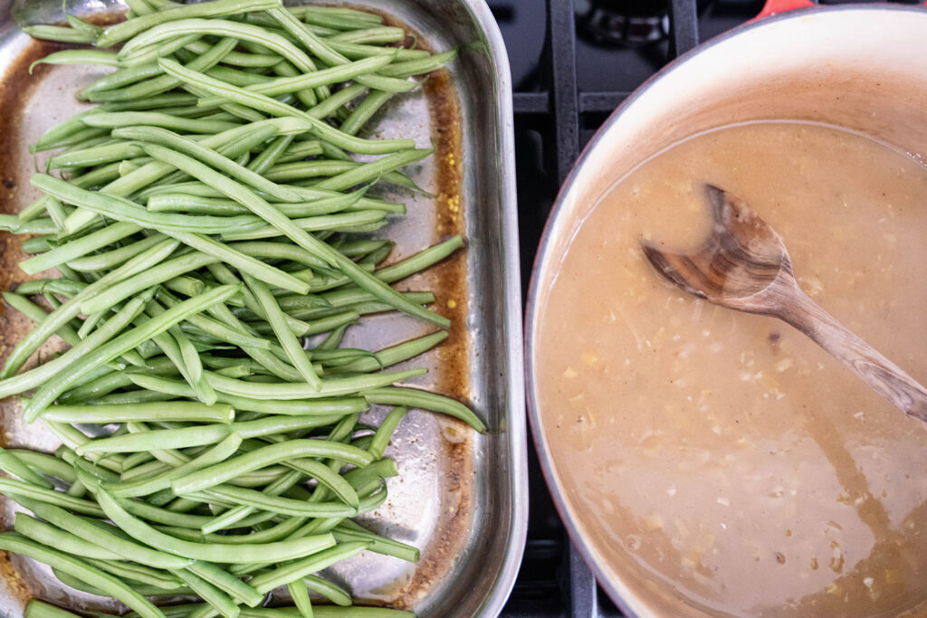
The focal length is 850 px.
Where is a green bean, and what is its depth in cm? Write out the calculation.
Location: (295, 232)
Edge pixels: (148, 146), (448, 323)
Size in pixels = √((448 − 148)² + (323 − 146)²) = 348 px
Real size ≈ 14.8 cm
Distance = focal length × real size ÷ size in pixels = 850 × 14.8 ÷ 348 = 36.1 cm
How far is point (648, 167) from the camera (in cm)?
37.1
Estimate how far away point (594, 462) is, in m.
0.361
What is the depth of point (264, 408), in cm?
36.1
